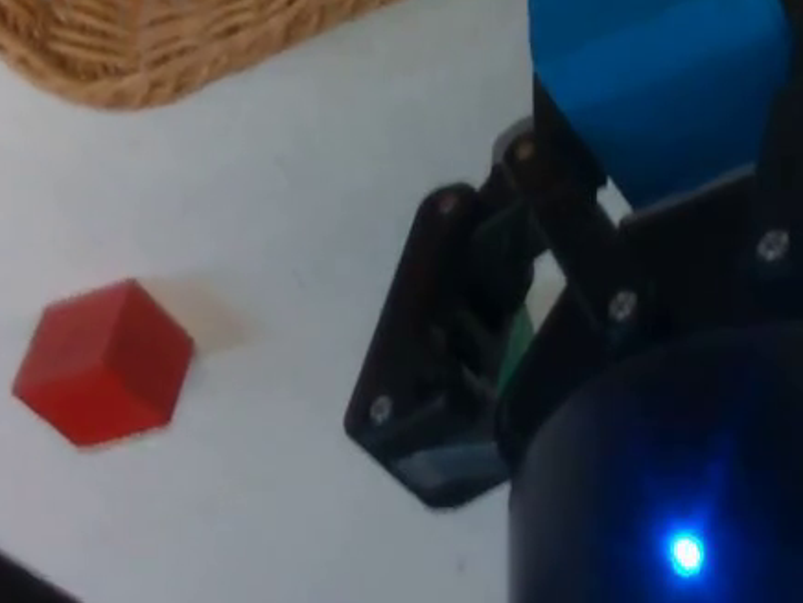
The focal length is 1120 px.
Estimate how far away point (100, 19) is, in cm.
37.0
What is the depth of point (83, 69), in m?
0.367
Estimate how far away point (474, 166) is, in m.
0.464
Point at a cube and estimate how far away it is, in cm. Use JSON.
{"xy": [105, 364], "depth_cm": 47.6}
